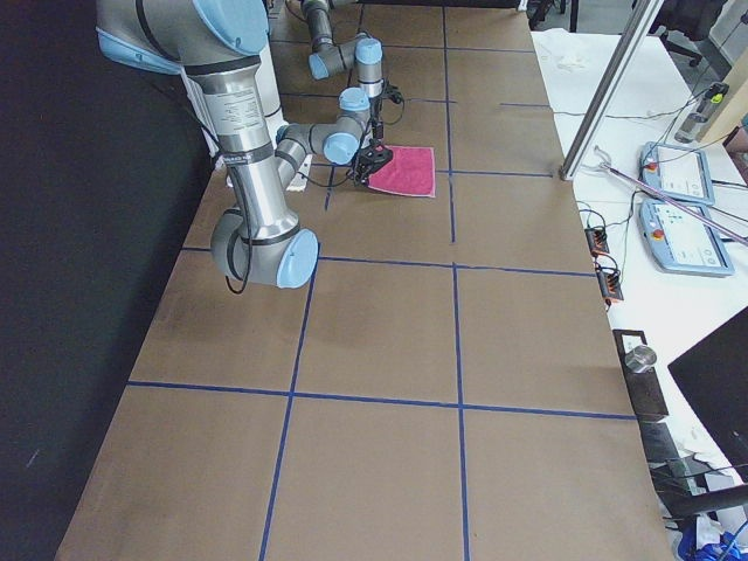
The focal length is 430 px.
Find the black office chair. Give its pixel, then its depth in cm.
(680, 22), 300.5 cm
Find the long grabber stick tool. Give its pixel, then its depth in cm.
(608, 164), 161.8 cm
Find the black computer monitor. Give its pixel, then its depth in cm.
(714, 372), 87.9 cm
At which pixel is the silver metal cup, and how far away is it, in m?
(642, 358), 1.086 m
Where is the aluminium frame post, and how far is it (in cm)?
(644, 19), 101.5 cm
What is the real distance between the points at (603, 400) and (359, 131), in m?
0.869
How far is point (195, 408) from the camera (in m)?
1.003
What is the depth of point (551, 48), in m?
2.122
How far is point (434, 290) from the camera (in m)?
1.189
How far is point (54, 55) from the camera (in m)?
0.809
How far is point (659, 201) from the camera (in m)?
1.482
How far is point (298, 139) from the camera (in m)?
1.082
